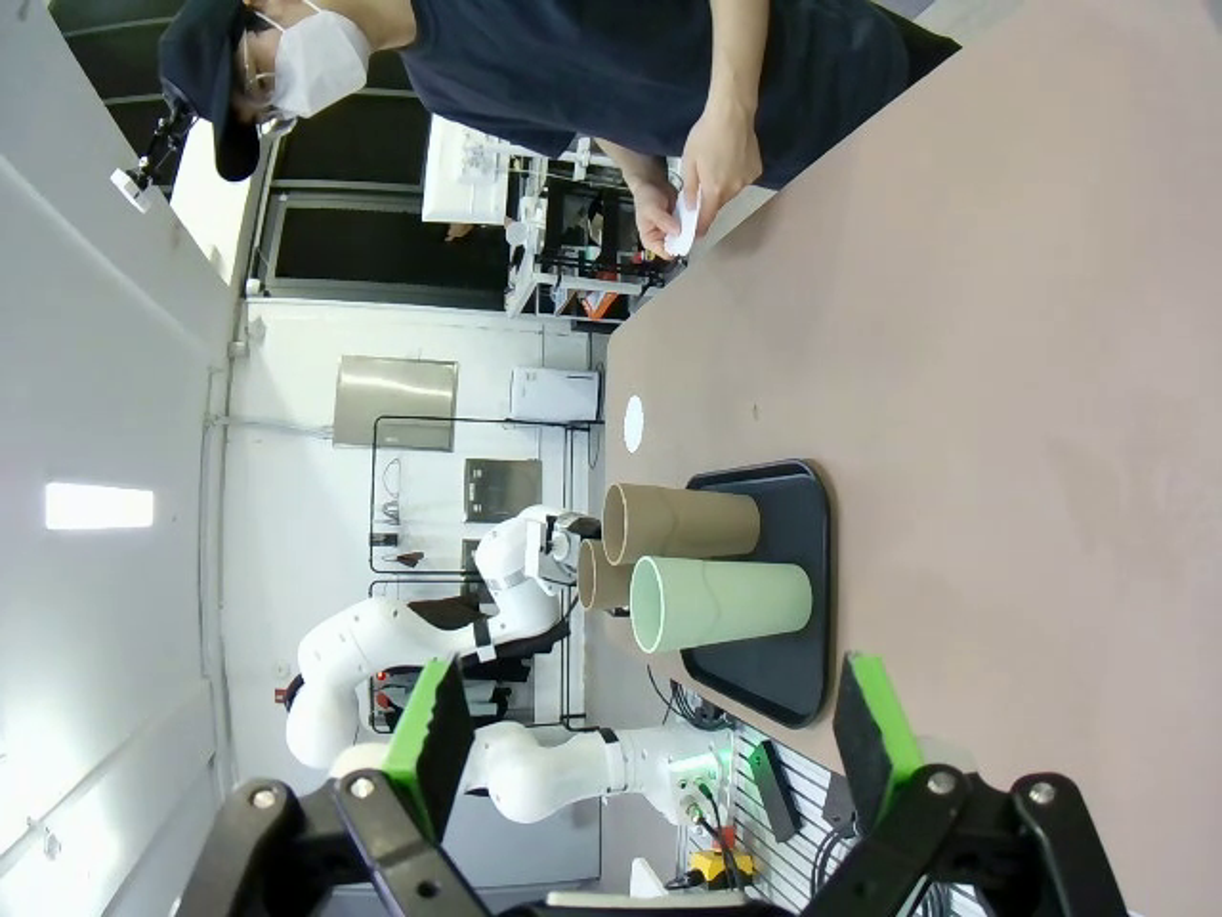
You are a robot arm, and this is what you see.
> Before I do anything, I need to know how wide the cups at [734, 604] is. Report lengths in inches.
2.9 in wide.
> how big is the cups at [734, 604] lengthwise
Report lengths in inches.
Looks like 7.0 in.
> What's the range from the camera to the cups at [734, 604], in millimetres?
Close to 599 mm.
